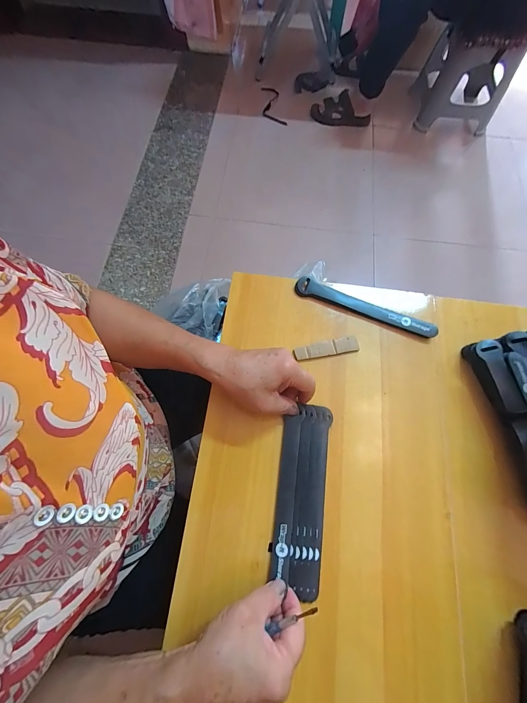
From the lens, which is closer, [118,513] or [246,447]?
[118,513]

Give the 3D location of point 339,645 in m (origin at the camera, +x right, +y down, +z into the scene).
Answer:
(0.077, 0.299, 0.289)

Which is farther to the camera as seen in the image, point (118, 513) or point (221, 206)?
point (221, 206)

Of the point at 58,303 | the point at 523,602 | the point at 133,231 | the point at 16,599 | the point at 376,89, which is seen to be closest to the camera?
the point at 16,599

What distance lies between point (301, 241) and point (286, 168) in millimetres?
336

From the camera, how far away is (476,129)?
1330 mm

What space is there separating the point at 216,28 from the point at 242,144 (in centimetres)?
77.6

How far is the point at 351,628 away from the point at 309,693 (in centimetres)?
6.9

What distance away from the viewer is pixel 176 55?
4.785ft

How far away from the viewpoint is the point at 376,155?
129.9 centimetres

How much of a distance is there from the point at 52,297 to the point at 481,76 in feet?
6.951

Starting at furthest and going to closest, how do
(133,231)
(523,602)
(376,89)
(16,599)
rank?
(376,89) > (133,231) > (523,602) > (16,599)

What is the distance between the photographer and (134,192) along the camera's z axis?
1.152 m

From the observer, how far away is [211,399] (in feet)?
1.140

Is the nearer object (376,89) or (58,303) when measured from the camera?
(58,303)

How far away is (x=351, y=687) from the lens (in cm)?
28.1

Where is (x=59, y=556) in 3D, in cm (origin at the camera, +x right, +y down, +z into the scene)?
(-13.6, 13.7, 19.0)

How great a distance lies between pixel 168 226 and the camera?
108.9cm

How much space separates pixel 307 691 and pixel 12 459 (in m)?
0.349

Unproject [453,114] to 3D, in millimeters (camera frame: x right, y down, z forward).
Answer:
(891, -1111, 1336)

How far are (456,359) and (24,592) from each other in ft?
1.576

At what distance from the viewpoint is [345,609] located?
0.970ft

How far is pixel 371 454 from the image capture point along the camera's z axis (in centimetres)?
34.2
